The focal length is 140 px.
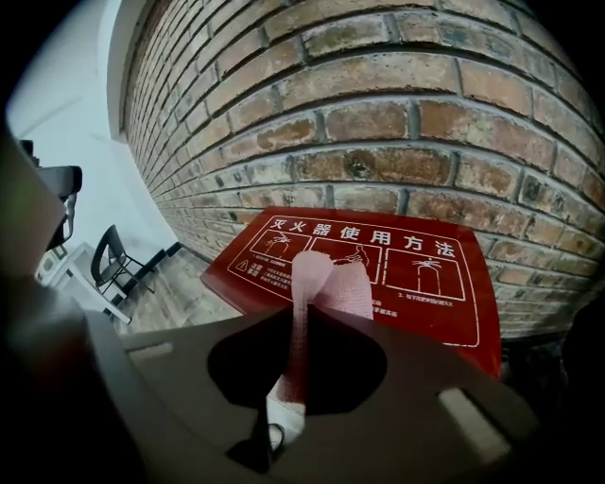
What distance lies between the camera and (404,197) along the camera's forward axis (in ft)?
0.59

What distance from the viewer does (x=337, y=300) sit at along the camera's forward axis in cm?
10.8

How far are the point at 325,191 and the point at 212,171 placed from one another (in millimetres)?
328

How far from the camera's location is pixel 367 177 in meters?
0.19

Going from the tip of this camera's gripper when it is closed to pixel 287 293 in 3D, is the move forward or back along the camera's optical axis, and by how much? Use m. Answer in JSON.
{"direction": "forward", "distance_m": 0.031}

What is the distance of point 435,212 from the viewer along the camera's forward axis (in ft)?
0.54

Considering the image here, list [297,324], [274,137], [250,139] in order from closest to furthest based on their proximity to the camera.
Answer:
[297,324], [274,137], [250,139]

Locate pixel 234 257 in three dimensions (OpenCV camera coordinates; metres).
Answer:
(-0.100, 0.031, 0.197)

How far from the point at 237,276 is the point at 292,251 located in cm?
7.7

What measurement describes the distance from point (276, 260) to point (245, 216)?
0.27 m

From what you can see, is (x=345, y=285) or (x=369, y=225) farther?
(x=369, y=225)

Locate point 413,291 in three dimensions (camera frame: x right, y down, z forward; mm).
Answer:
(98, 49, 104)

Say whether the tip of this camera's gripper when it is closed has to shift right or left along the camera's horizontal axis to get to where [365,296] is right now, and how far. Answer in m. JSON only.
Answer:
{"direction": "right", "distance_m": 0.064}

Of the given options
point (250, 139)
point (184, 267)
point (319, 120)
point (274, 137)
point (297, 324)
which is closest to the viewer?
point (297, 324)

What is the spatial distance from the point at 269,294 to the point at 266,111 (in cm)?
27.1

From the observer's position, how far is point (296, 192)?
265 mm

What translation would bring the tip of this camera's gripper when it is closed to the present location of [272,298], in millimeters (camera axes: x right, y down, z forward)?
(-24, 10, 30)

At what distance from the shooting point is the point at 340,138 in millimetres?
172

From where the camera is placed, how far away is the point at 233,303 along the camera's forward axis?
0.14 metres

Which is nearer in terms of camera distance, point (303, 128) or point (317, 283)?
point (317, 283)

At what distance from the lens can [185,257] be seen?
1225 mm

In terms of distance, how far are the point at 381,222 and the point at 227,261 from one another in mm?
225

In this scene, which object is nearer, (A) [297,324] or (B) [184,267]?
(A) [297,324]

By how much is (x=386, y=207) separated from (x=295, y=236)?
5.83 inches

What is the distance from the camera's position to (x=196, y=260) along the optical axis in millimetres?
1145

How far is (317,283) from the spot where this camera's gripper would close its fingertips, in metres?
0.02

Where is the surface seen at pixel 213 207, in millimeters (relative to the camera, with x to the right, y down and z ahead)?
(-324, -105, 459)
